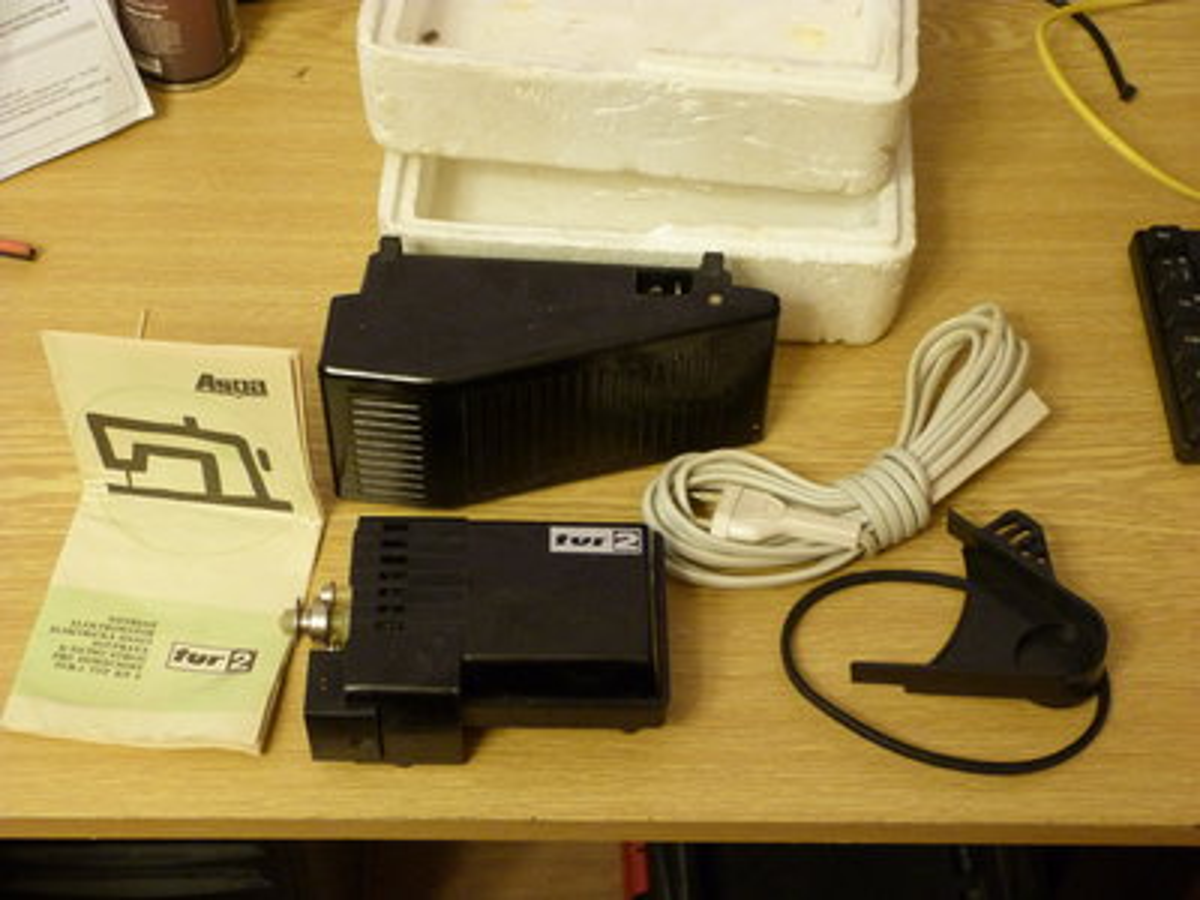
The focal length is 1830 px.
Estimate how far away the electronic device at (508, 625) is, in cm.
73.7
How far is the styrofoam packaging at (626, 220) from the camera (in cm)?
93.3
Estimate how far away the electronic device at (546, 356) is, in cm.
81.6
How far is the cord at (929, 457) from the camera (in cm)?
82.7
